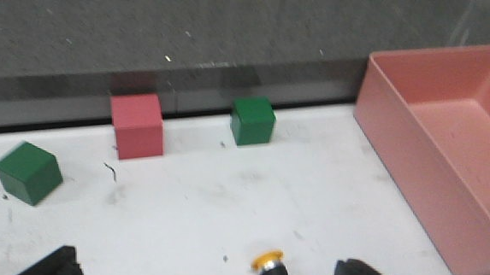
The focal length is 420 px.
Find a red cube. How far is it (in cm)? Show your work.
Position in the image: (137, 119)
Edges: (135, 95), (140, 156)
Span in pixels = sqrt((140 - 135)^2 + (156 - 95)^2) = 61 px
Physical span ≈ 7.8 cm
Distance from the camera = focal length * physical span / span in pixels = 420 * 7.8 / 61 = 53.7 cm
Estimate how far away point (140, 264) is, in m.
0.454
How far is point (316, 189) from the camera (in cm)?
54.0
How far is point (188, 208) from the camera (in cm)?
50.6
